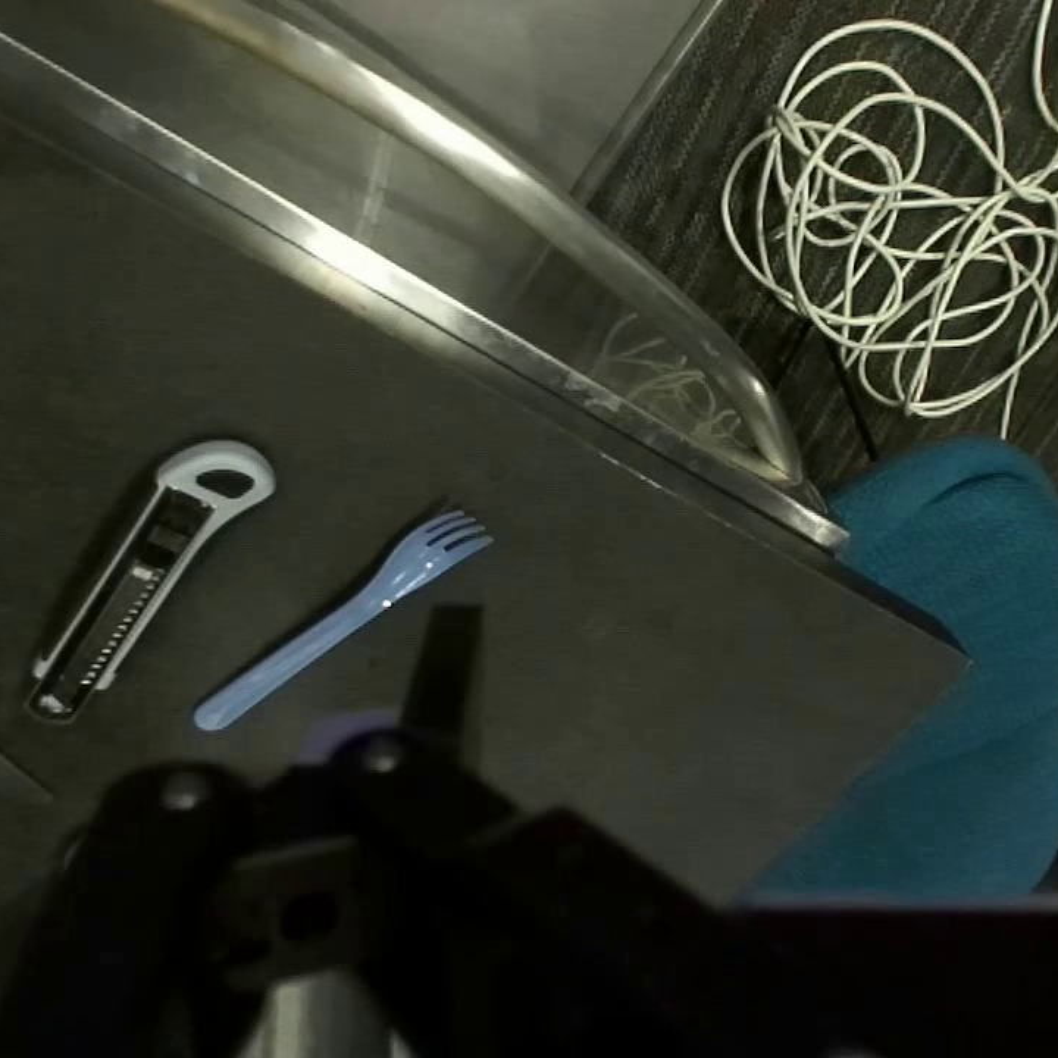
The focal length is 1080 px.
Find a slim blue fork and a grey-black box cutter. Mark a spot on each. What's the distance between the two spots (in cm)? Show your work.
Slim blue fork: at (347, 625), depth ≈ 48.5 cm
Grey-black box cutter: at (149, 582), depth ≈ 44.3 cm
Offset in the image plane ≈ 7.5 cm
Depth offset = 48.5 - 44.3 = 4.2 cm
Straight-line distance = √(offset in the image plane² + depth offset²) = √(7.5² + 4.2²) = 8.6 cm
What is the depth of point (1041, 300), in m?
1.489
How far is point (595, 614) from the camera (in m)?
0.528
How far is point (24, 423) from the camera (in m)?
0.413
